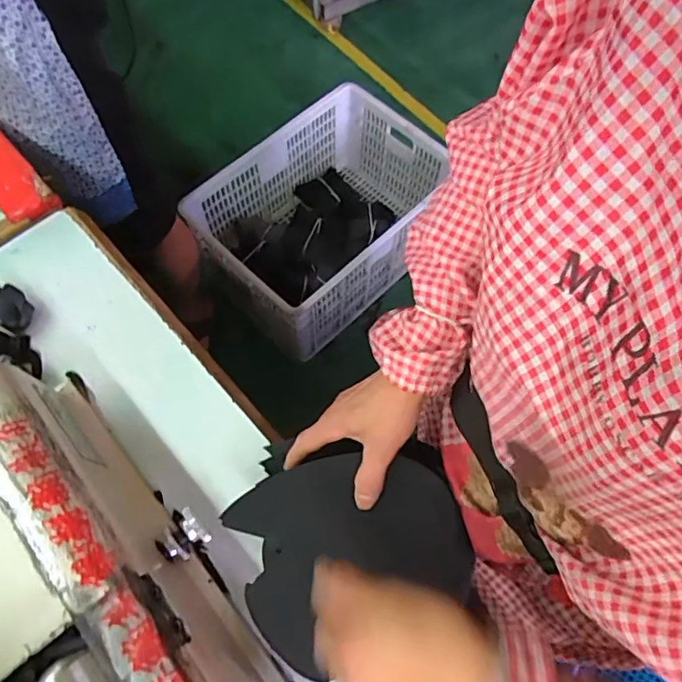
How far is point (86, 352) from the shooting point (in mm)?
589

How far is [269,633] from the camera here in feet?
1.376

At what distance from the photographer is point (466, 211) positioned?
0.404 m

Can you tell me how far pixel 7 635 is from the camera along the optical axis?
1.155ft

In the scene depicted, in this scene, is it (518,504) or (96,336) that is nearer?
(518,504)

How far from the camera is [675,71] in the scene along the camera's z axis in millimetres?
206

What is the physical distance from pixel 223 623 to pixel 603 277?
40.8 centimetres

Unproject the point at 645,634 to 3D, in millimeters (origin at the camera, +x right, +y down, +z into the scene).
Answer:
(149, 143, 260)

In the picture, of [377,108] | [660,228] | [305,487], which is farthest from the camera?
[377,108]

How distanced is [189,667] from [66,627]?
86mm

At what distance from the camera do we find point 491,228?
292 mm

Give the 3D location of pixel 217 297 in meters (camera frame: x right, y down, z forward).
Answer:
(-0.299, -0.104, 1.292)

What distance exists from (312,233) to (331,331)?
0.259 meters

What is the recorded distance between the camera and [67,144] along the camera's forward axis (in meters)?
0.756

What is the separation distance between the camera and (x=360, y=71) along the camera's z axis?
184.0 centimetres

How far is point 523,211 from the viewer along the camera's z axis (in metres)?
0.261

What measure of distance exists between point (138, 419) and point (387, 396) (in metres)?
0.291

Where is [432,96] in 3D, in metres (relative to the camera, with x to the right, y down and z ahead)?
(0.313, -0.841, 1.830)

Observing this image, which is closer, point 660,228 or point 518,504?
point 660,228

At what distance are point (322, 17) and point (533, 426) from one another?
6.230 ft

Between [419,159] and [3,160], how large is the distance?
3.313ft

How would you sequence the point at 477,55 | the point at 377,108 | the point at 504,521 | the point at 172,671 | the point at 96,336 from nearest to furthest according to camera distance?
the point at 172,671
the point at 504,521
the point at 96,336
the point at 377,108
the point at 477,55

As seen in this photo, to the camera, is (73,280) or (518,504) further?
(73,280)
